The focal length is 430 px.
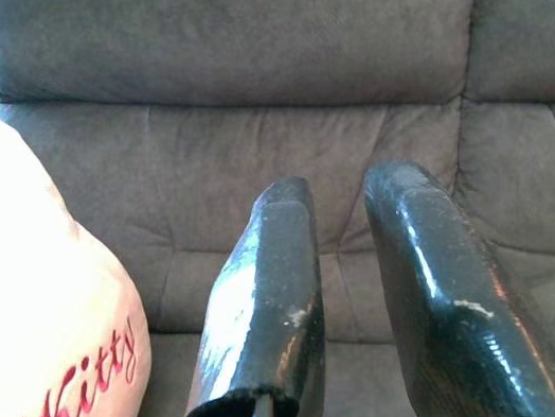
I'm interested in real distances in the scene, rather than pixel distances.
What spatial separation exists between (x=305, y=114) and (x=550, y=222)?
0.32 metres

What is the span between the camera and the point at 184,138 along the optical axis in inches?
21.78

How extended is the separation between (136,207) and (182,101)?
15.2cm

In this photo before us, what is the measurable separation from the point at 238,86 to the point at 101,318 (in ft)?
1.00

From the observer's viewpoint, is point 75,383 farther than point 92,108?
No

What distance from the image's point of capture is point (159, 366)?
0.55 metres

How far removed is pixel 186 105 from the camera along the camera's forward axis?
0.55 m

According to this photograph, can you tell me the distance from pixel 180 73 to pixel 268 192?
48.7 cm

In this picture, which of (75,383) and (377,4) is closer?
(75,383)

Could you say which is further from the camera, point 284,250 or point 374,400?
point 374,400

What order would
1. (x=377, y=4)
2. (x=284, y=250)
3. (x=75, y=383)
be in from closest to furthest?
(x=284, y=250)
(x=75, y=383)
(x=377, y=4)

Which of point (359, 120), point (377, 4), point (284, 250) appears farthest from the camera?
point (359, 120)

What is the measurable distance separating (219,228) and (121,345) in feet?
0.63

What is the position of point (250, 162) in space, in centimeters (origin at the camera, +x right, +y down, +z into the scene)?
(-3.4, -5.8, 54.1)

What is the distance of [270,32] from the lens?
48.7 cm

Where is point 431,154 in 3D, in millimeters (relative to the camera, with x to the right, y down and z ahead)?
(191, -68, 520)

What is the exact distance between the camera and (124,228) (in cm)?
57.3

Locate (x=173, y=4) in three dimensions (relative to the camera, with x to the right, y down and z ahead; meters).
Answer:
(-0.122, -0.239, 0.497)

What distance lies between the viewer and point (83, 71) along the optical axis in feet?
1.81

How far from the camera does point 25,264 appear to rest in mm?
349

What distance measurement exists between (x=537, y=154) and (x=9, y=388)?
0.56 m

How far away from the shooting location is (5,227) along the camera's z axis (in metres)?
0.35

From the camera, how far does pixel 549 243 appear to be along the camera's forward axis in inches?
19.69
